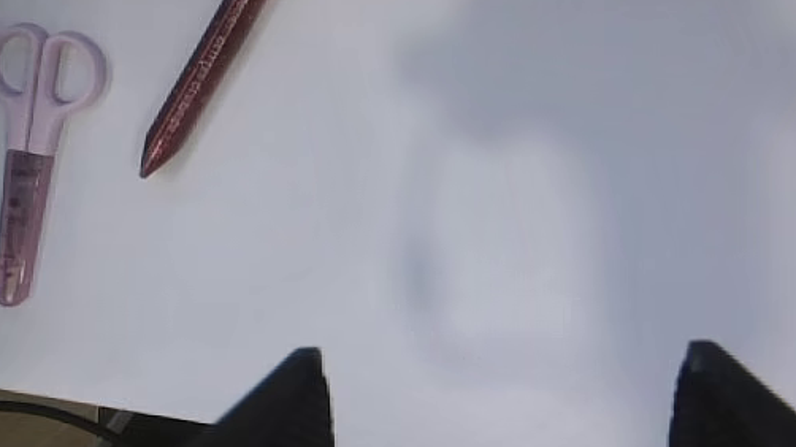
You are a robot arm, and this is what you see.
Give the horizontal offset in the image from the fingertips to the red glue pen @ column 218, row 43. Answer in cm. 11.3 centimetres left.
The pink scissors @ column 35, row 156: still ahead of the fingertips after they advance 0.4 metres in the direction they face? Nope.
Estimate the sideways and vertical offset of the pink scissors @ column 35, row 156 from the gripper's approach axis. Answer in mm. It's 197 millimetres left and 49 millimetres down.
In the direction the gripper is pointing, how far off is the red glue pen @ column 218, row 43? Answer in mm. 230 millimetres from the fingertips.
